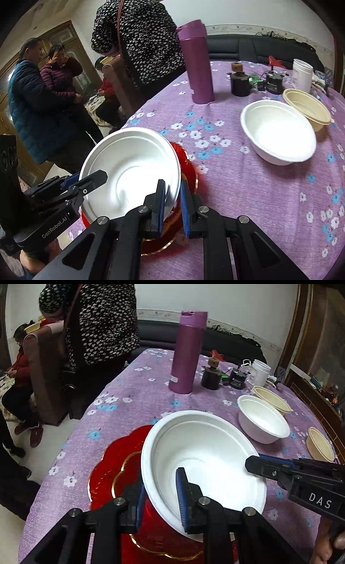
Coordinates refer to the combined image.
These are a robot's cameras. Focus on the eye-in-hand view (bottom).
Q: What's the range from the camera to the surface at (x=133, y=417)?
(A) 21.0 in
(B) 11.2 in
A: (B)
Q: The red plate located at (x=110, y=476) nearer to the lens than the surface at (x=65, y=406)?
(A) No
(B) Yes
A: (B)
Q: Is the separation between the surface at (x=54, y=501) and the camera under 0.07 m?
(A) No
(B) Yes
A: (A)
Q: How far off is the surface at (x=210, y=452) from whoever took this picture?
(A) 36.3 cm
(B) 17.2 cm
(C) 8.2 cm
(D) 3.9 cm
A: (B)
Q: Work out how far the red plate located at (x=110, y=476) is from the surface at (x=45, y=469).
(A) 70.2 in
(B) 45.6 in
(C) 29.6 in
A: (B)
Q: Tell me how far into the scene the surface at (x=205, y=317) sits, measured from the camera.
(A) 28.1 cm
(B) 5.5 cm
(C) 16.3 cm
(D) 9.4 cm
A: (A)
